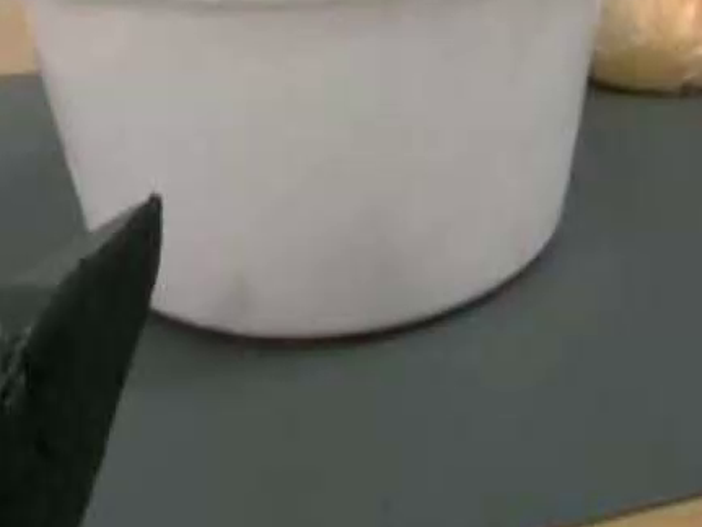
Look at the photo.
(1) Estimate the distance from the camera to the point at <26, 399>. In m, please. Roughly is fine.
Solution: 0.09 meters
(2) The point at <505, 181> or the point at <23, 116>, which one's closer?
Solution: the point at <505, 181>
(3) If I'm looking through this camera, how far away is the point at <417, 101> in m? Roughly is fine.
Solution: 0.22 meters
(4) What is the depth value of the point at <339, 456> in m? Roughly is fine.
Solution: 0.21 meters
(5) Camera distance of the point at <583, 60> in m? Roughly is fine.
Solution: 0.26 meters
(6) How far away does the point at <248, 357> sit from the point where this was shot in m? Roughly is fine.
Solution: 0.25 meters
